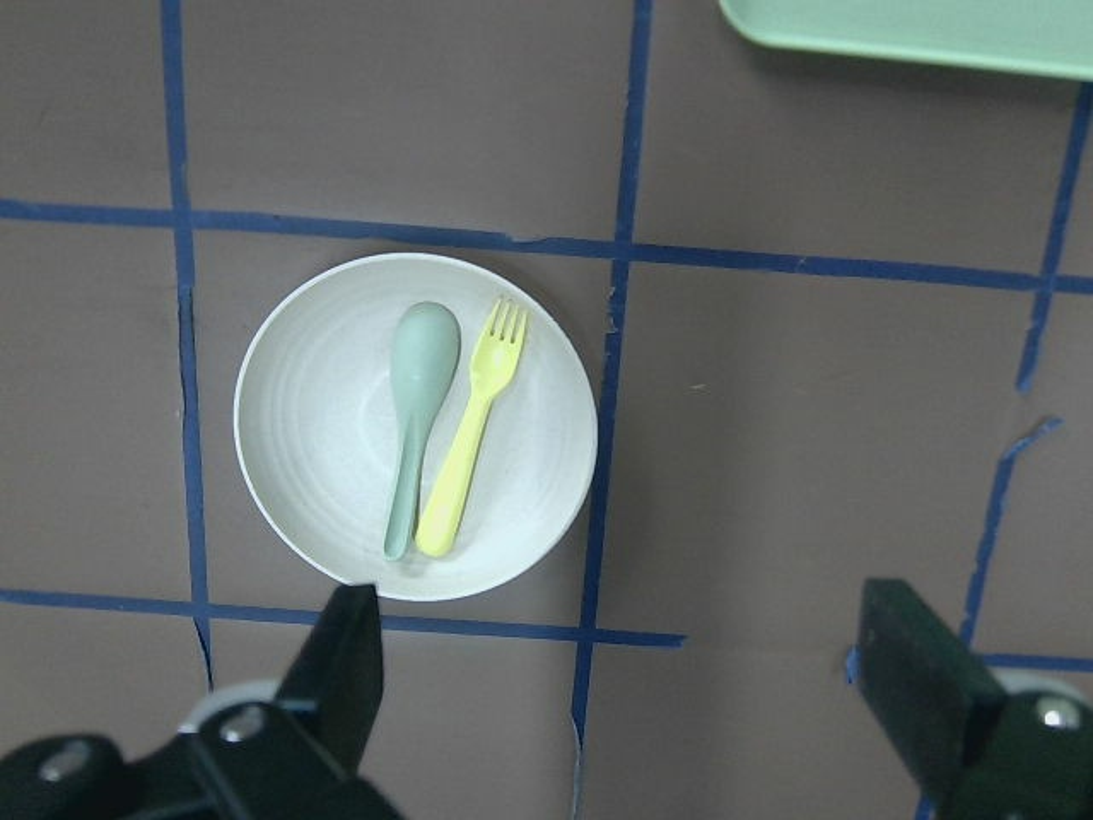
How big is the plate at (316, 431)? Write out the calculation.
Real size ≈ 20.1 cm
Opposite edges: (234, 427), (596, 427)
Size in the image = 596 - 234 = 362 px
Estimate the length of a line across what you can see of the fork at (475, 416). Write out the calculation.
Real size ≈ 15.4 cm
Opposite edges: (430, 553), (513, 302)
Size in the image = √((513 - 430)² + (553 - 302)²) = 264 px
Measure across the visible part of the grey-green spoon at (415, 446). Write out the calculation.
Real size ≈ 14.6 cm
Opposite edges: (405, 550), (430, 302)
Size in the image = √((430 - 405)² + (550 - 302)²) = 249 px
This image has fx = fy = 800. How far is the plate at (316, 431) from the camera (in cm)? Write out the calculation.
Depth = focal length × real size / size in the image = 800 × 20.1 / 362 = 44.4 cm
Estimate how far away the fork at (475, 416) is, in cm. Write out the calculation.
Depth = focal length × real size / size in the image = 800 × 15.4 / 264 = 46.7 cm
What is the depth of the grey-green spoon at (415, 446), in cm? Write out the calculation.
Depth = focal length × real size / size in the image = 800 × 14.6 / 249 = 46.9 cm
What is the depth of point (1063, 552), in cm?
49.4
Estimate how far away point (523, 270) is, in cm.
44.5
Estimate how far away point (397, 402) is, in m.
0.449
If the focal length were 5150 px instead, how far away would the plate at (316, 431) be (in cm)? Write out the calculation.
Depth = focal length × real size / size in the image = 5150 × 20.1 / 362 = 286.0 cm
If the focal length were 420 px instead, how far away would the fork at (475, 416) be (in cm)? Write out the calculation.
Depth = focal length × real size / size in the image = 420 × 15.4 / 264 = 24.5 cm
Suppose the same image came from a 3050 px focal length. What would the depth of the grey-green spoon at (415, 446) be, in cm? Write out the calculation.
Depth = focal length × real size / size in the image = 3050 × 14.6 / 249 = 178.8 cm
